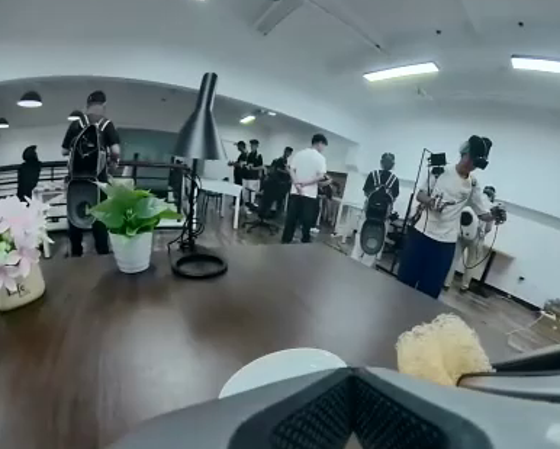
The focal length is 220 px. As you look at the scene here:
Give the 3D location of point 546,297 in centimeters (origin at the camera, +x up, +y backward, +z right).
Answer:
(-84.2, -139.0, 339.2)

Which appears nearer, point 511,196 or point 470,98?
point 511,196

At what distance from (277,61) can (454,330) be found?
4172mm

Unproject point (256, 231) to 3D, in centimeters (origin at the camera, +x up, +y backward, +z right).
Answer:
(-11.6, -373.2, -39.6)

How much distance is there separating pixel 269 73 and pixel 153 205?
368.6cm

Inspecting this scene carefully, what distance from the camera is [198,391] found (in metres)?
0.23

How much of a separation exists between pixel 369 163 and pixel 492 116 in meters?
2.35

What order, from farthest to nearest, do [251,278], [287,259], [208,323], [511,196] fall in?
[511,196], [287,259], [251,278], [208,323]

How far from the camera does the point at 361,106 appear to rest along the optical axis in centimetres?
407.4

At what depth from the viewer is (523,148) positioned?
179.1cm

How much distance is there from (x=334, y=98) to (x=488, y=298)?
14.021ft

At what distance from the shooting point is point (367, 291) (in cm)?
52.2

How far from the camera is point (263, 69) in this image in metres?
3.27

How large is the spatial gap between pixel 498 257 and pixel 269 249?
129.12 inches

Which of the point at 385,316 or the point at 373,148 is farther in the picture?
the point at 373,148

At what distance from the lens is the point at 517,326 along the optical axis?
130.9cm

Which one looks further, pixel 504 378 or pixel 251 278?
pixel 251 278

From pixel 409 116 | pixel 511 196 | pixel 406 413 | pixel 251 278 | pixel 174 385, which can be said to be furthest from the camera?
pixel 409 116

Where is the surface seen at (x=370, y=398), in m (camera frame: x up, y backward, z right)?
(-0.075, -0.071, 0.035)

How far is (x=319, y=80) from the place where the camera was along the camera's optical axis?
3.64 metres

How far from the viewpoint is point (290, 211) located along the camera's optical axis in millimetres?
3141

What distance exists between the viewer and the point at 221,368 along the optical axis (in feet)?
0.87

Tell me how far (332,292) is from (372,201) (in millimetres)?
2195
